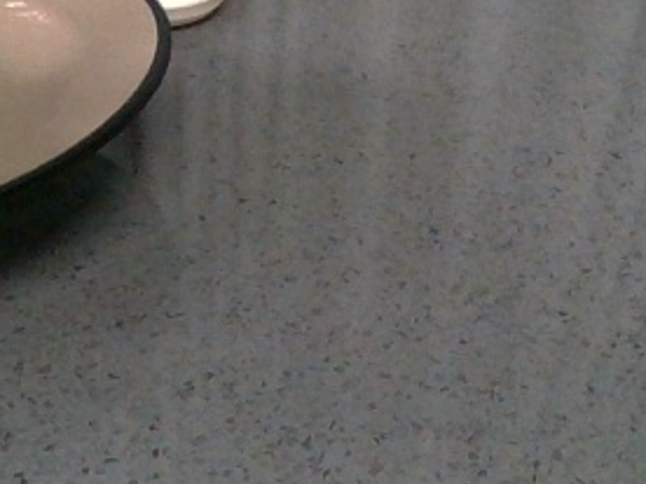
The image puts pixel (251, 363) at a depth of 25.9 centimetres.
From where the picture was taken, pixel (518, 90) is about 40.2 centimetres away.
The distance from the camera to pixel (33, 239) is 29.5 centimetres.
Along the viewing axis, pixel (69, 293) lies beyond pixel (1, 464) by 5.0 centimetres.
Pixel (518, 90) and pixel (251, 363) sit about 20.2 centimetres from each other.
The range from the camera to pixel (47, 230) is 30.1 centimetres.
